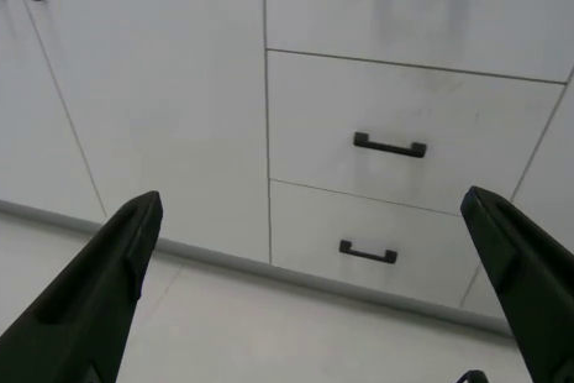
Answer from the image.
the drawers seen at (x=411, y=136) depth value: 56.1 cm
